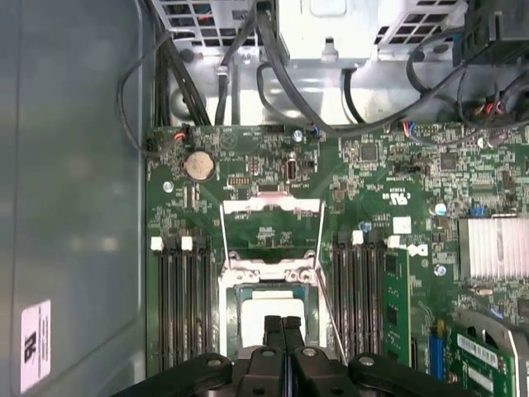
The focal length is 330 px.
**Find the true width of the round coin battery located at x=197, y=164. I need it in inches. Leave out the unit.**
0.9

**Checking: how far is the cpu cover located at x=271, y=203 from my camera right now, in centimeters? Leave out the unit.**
23.5

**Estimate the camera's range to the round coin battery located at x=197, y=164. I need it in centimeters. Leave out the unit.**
23.2

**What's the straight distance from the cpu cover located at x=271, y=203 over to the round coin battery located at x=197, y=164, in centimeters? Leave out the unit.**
5.9

